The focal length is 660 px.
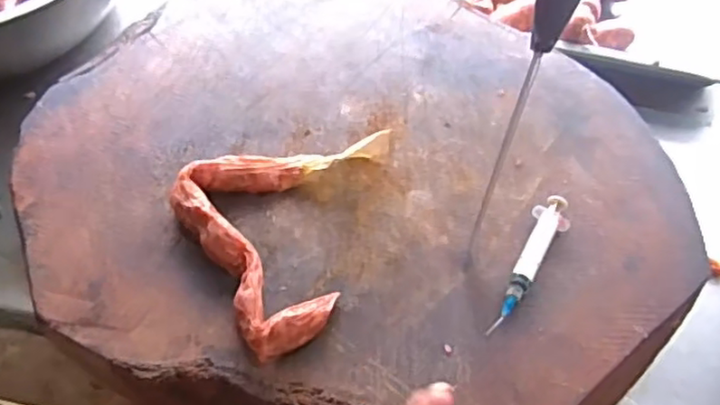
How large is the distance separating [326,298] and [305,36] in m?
0.231

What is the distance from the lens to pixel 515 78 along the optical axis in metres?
0.521

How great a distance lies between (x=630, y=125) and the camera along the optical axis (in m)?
0.505

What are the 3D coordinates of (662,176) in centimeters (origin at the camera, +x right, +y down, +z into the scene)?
(22.2, -1.9, 48.1)

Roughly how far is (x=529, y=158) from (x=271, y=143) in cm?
18.9

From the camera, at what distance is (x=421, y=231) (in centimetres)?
44.4

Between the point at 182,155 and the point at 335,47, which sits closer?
the point at 182,155

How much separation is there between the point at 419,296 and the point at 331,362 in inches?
2.75

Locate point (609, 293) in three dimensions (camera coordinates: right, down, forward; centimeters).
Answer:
(16.3, 5.9, 42.8)

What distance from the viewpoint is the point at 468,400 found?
1.258ft

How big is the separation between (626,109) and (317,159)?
0.250m

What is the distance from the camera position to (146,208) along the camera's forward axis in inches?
17.08

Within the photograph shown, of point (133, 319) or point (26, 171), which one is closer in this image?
point (133, 319)

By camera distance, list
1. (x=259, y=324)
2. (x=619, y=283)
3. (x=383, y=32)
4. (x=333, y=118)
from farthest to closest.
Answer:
(x=383, y=32) > (x=333, y=118) > (x=619, y=283) > (x=259, y=324)

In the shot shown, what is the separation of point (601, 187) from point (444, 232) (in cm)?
12.6

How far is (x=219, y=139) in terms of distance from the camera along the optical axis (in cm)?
46.9

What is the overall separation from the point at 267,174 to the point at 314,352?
0.125 metres

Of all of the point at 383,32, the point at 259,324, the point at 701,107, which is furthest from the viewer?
the point at 701,107

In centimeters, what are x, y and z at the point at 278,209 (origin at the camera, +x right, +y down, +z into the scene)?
(-5.5, 0.5, 44.3)

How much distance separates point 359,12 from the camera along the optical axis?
54.6 centimetres

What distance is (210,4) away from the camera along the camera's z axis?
1.762 feet

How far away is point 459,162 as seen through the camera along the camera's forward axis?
478 millimetres

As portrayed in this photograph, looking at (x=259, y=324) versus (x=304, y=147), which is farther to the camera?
(x=304, y=147)
